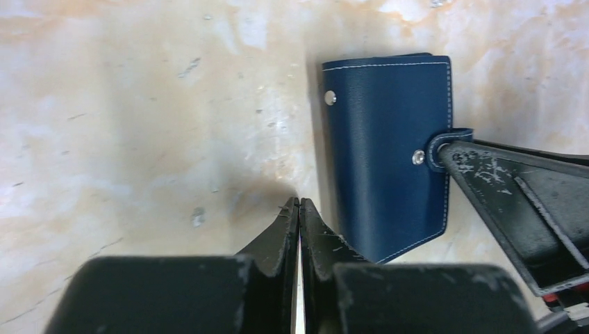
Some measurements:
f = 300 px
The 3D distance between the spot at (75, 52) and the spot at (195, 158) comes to 57 mm.
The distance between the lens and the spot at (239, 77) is 132 mm.
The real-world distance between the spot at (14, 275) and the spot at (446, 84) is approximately 209 mm.
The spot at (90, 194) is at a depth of 116 mm.
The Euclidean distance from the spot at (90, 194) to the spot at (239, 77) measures 76 mm.
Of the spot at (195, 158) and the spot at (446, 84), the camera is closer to the spot at (195, 158).
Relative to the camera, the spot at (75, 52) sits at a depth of 107 mm.
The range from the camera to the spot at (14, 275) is 111 mm.
